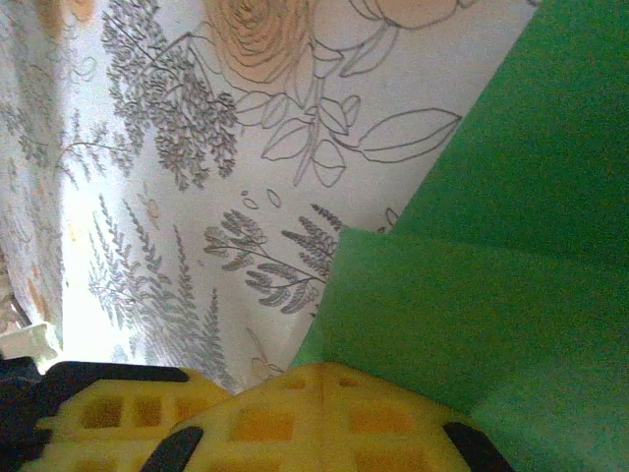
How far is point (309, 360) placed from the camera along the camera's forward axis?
94 millimetres

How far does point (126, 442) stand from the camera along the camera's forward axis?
0.10 metres

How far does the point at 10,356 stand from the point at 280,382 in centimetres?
39.1

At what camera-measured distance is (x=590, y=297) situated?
0.172 feet

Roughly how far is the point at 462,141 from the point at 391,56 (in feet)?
0.07

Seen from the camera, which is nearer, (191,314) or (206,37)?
(206,37)

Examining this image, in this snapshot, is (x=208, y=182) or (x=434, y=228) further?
(x=208, y=182)

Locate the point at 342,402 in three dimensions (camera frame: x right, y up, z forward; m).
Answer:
(0.005, -0.031, 0.070)

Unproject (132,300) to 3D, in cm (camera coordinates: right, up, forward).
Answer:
(-9.2, -3.2, 18.9)

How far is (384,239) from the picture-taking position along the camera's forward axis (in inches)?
2.92

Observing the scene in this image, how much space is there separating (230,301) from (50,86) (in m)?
0.16

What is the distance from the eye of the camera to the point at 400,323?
0.07 metres

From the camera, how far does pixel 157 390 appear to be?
0.373 ft

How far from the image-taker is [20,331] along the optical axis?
356 millimetres

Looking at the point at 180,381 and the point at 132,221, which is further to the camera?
the point at 132,221

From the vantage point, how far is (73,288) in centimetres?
27.0

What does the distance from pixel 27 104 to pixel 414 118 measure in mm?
266

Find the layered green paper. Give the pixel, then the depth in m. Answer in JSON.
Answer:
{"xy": [491, 275], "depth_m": 0.061}
